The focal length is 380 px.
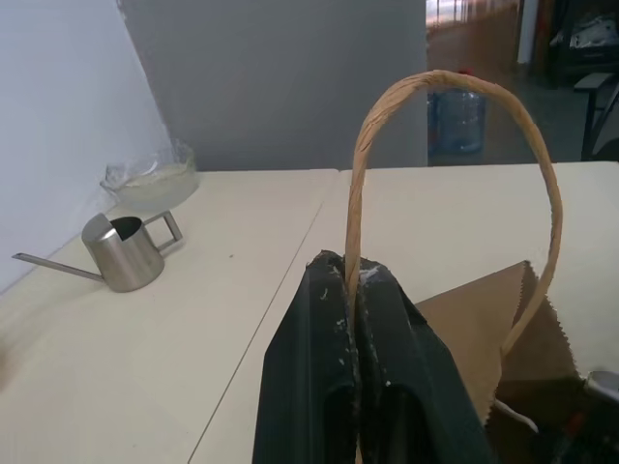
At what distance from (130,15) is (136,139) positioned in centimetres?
22.7

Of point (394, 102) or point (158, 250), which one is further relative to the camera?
point (158, 250)

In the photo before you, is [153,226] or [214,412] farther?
[153,226]

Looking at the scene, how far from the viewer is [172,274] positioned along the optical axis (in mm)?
492

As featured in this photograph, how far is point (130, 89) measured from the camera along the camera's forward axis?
2.393 feet

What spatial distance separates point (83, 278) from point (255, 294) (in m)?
0.265

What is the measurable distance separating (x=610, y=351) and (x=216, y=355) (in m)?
0.334

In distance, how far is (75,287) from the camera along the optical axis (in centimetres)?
50.8

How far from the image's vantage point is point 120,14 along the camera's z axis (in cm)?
70.0

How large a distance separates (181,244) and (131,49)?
441 mm

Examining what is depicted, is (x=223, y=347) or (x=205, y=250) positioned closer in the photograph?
(x=223, y=347)

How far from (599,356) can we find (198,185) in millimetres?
639

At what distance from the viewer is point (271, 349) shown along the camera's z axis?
0.067 metres

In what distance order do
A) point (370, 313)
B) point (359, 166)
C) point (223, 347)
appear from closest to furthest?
point (370, 313) < point (359, 166) < point (223, 347)

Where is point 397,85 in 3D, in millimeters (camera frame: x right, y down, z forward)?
(19, -32, 80)

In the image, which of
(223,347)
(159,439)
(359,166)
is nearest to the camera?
(359,166)

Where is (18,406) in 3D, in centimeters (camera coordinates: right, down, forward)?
(-27.7, 16.4, 36.0)

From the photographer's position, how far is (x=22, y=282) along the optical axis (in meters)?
0.543

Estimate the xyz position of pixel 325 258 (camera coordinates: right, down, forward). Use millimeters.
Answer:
(4, 5, 84)

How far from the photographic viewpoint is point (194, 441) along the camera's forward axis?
0.298 m

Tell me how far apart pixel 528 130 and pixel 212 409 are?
31.4 cm

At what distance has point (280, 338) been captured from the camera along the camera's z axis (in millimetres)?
68

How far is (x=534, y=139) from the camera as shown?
102 mm
